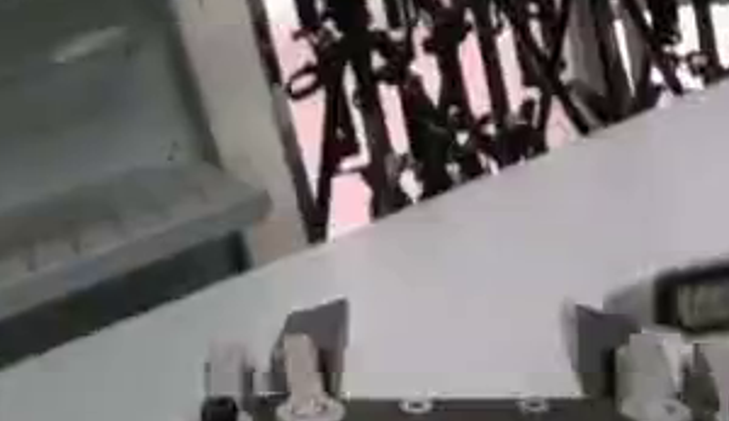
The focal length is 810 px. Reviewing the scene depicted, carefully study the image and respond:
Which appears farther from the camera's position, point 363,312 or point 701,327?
point 363,312

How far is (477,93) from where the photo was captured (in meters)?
1.429

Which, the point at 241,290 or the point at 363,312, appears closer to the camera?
the point at 363,312

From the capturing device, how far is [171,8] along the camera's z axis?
1.351m

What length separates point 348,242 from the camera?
2.104 ft

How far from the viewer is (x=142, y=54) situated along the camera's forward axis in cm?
134.2

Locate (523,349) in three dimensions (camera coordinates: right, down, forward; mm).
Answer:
(83, 71, 420)

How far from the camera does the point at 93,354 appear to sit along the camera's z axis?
55.8 centimetres

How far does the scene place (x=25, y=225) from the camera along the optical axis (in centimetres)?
121.3

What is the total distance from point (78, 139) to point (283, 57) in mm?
385

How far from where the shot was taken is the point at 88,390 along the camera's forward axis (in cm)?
50.7

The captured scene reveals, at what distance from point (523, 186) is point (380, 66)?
2.084 feet

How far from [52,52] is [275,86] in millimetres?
518

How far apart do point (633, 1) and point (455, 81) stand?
44.5 centimetres

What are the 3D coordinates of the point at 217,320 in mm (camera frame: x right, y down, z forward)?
(-98, 72, 559)

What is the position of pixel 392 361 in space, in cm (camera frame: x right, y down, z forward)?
(1.6, 8.1, 44.5)

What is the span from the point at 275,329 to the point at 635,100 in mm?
1182

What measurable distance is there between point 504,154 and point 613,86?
32.9 cm

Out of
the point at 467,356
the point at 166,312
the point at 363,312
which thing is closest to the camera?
the point at 467,356

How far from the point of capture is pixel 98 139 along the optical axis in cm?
133.8

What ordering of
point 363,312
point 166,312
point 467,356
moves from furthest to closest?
point 166,312
point 363,312
point 467,356

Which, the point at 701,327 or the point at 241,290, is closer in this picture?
the point at 701,327

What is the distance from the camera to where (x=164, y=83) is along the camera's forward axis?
136.4 cm
